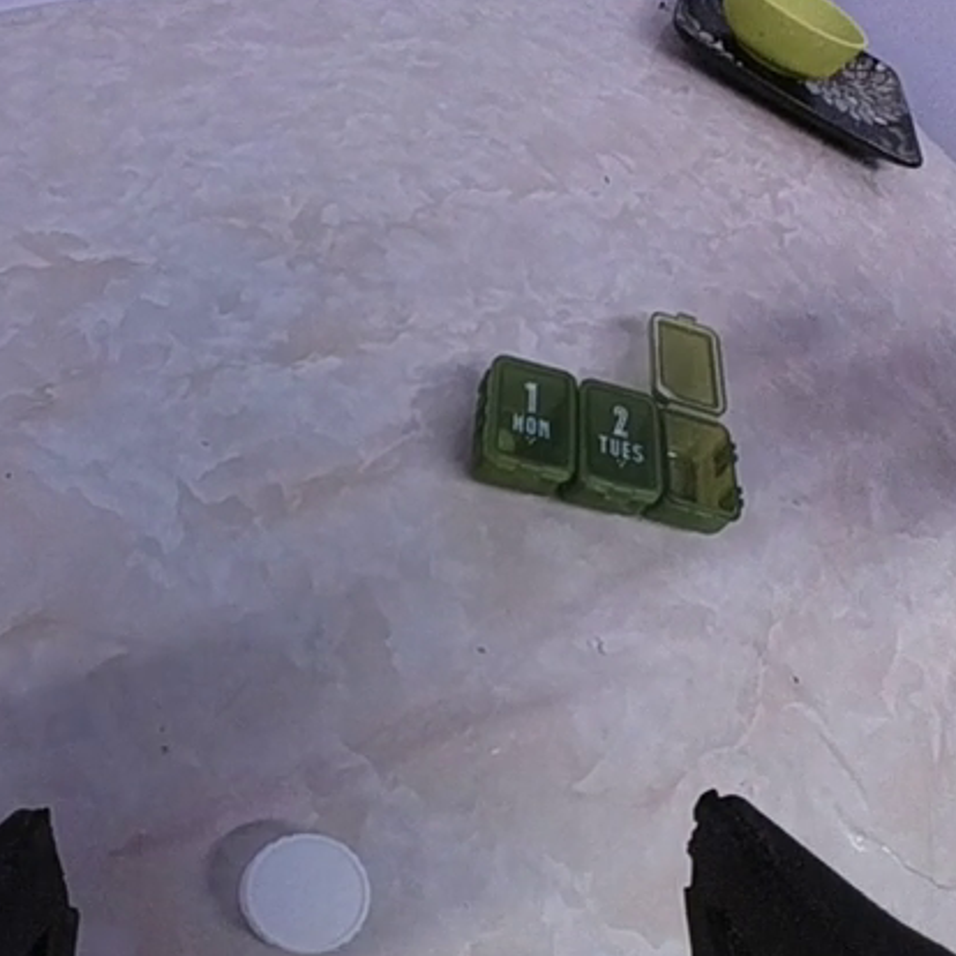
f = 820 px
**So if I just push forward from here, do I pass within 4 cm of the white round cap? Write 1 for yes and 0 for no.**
0

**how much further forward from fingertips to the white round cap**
4.5 cm

